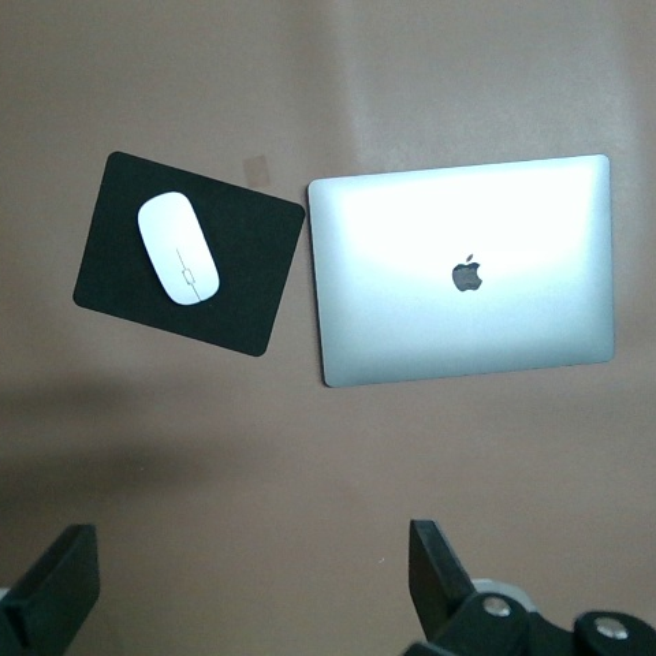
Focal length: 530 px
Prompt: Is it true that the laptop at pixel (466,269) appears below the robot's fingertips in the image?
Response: No.

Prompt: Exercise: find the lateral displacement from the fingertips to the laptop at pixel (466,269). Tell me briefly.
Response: Probably 18.9 centimetres to the right.

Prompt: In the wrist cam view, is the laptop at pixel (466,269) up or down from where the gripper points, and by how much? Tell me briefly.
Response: Looks like 9.4 centimetres up.

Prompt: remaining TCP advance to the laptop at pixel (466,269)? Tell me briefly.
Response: 38.1 centimetres forward.

